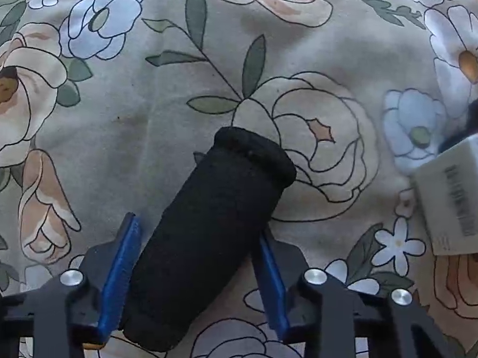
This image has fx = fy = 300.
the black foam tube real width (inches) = 1.2
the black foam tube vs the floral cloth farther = floral cloth
